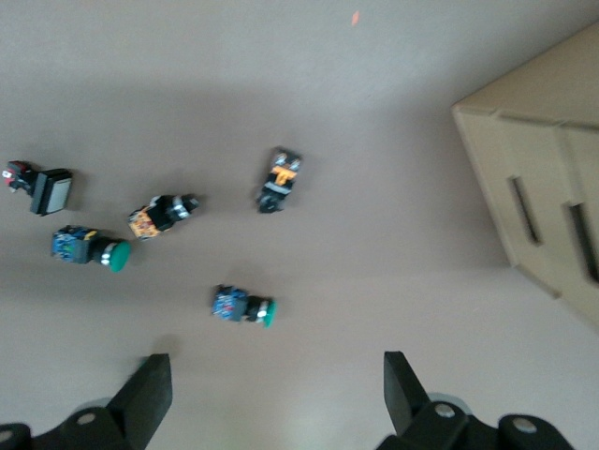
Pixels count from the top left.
The planar move that aligns the end effector with the cardboard box at pixel column 544, row 187 is 0.227 m to the right and 0.075 m up.
Moving straight along its axis, the tool tip reaches the level of the cardboard box at pixel column 544, row 187 after 0.161 m.
